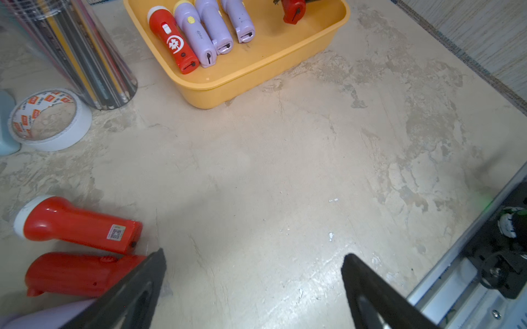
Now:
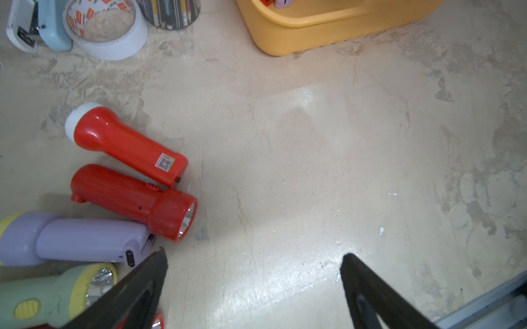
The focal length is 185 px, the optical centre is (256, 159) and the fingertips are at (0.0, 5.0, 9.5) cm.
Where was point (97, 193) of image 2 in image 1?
[52, 281]
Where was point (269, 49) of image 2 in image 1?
[202, 105]
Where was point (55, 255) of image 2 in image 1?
out of view
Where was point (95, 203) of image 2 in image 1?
[51, 291]
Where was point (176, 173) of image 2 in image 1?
[128, 239]
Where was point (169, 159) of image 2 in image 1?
[120, 229]
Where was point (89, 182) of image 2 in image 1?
[43, 272]
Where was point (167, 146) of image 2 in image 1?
[119, 215]
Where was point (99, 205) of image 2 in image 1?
[56, 292]
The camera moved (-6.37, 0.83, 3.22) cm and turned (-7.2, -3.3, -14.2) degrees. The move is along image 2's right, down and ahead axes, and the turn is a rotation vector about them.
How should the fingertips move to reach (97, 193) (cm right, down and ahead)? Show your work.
Same point in image 1: (52, 281)
Lens distortion: small
With the camera's turn undone = (52, 281) rotated by (7.2, 3.3, 14.2) degrees = (66, 199)
Shift in x = 66 − 97 = -31 px
Pixels from centre = 66 − 256 = -190 px
Depth = (focal length × move right − pixels from centre × move ahead) / shift = (185 × (-6.37) − (-190) × 3.22) / (-31) = (-1178.45 − (-611.8)) / (-31) = -566.65 / (-31) = 18.3 cm
Right of the camera ≈ -15.8 cm
Down from the camera ≈ 3.1 cm
Offset = (right, down, depth) − fingertips = (-15.8, 3.1, 18.3) − (0.0, 5.0, 9.5) = (-15.8, -1.9, 8.8) cm
Between the fingers? no
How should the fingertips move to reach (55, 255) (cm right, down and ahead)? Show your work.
Same point in image 1: out of view, so can't triangulate
Depth ≈ 16.5 cm
Right of the camera ≈ -18.0 cm
Down from the camera ≈ 8.1 cm
Offset = (right, down, depth) − fingertips = (-18.0, 8.1, 16.5) − (0.0, 5.0, 9.5) = (-18.0, 3.1, 7.0) cm
Between the fingers? no
